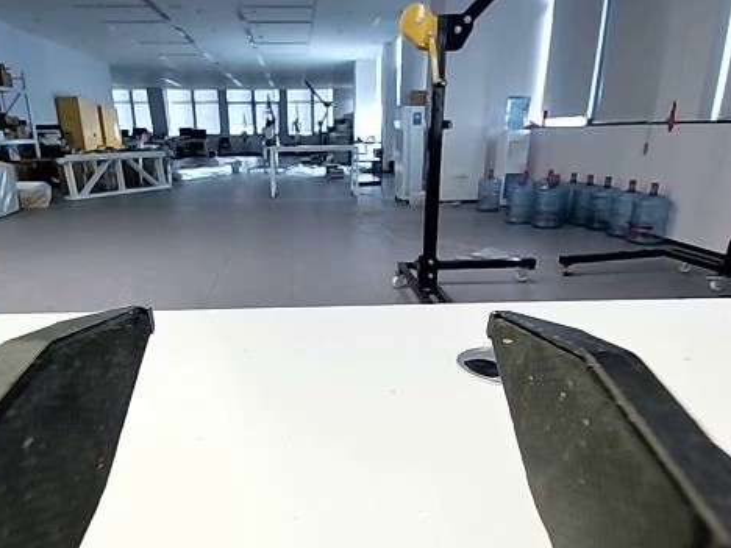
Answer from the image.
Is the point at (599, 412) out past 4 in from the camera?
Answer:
no
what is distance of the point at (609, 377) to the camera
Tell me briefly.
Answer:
Approximately 2.6 in.
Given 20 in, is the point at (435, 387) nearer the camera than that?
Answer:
yes
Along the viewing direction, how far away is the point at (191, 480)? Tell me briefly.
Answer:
Close to 9.2 in.
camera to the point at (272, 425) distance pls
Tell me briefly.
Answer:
Somewhere near 10.9 in.
